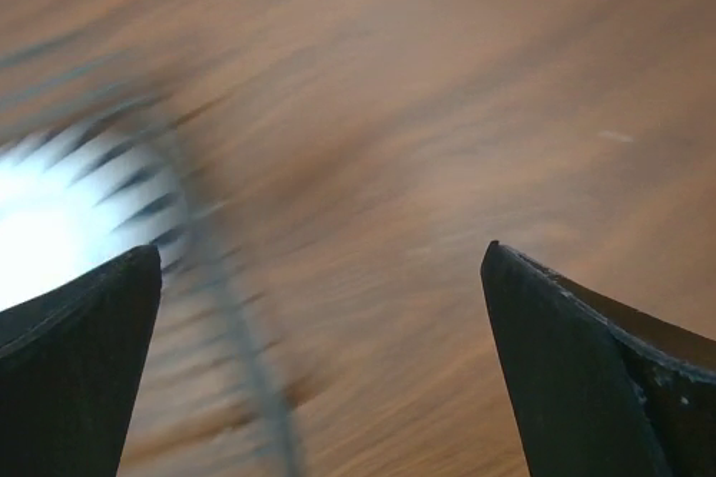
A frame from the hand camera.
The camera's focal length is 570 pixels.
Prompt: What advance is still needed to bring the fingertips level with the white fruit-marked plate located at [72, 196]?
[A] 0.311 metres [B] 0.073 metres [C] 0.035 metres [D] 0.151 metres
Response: B

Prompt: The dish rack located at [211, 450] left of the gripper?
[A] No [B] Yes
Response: B

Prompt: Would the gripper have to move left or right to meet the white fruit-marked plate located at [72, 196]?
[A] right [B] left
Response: B

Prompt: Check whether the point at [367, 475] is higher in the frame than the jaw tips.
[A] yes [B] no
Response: B

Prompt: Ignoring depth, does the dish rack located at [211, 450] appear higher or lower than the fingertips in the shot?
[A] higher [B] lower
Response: B

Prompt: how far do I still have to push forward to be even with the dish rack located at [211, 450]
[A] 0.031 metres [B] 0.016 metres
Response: B

